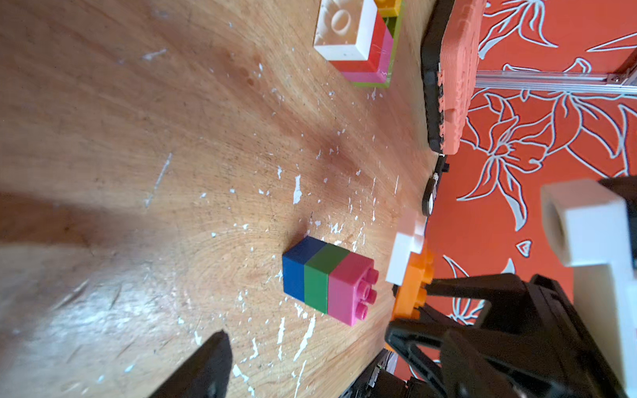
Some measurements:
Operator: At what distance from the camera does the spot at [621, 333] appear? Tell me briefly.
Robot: The depth is 10.7 centimeters.
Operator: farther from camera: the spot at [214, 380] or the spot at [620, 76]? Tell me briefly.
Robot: the spot at [620, 76]
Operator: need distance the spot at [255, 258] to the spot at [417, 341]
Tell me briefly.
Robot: The distance is about 10.8 centimeters.
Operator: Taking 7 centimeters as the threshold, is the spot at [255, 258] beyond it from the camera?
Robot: yes
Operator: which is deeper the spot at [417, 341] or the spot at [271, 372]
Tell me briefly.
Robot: My answer is the spot at [271, 372].
